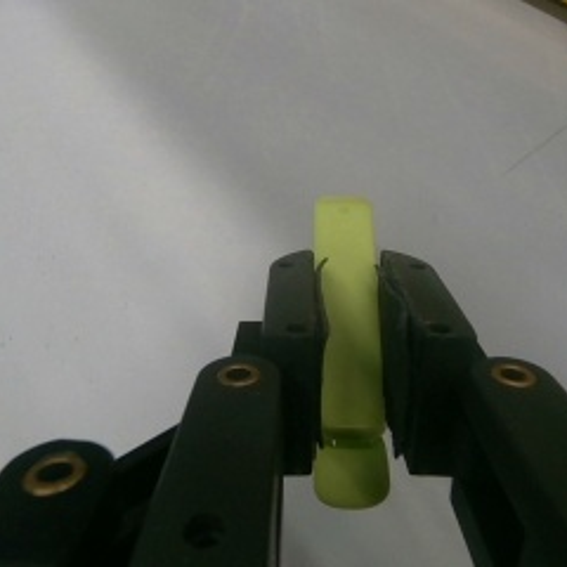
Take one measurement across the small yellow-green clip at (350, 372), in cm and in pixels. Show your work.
Physical span ≈ 6.3 cm
Endpoints: (350, 199), (350, 509)
Apparent span = 509 - 199 = 310 px
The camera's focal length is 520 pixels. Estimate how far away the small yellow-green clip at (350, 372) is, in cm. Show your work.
Distance = focal length × physical span / apparent span = 520 × 6.3 / 310 = 10.6 cm
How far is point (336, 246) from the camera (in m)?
0.107
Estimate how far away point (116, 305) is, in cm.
14.8
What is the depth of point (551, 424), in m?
0.063
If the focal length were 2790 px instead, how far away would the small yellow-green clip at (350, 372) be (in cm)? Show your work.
Distance = focal length × physical span / apparent span = 2790 × 6.3 / 310 = 56.7 cm
